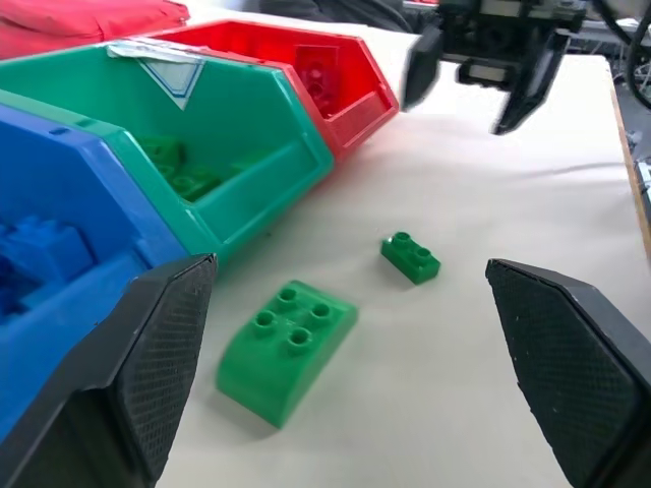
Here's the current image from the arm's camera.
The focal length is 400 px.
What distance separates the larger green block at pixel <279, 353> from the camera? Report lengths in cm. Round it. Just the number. 15
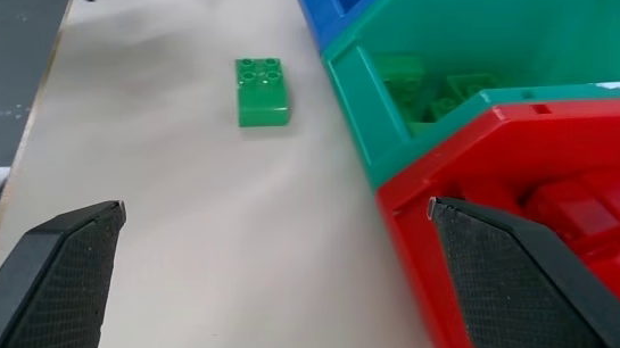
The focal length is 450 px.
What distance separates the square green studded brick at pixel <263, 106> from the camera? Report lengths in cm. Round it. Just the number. 28
